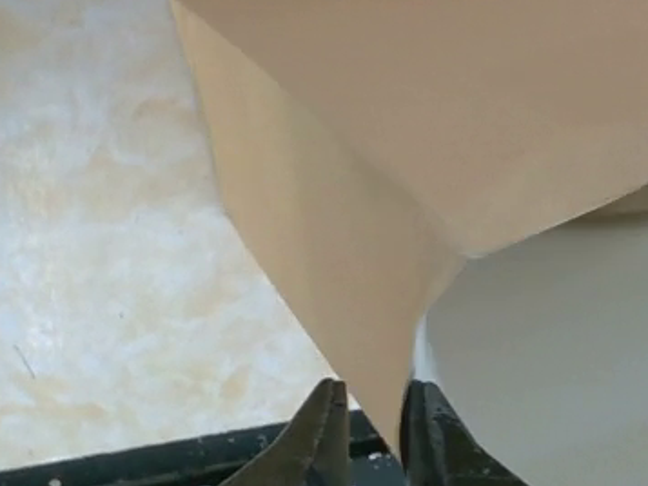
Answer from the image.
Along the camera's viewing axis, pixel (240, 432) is 17.3 inches out.
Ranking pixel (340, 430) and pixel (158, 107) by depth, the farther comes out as pixel (158, 107).
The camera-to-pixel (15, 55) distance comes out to 13.3 inches.
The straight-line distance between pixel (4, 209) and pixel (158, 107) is 3.2 inches.
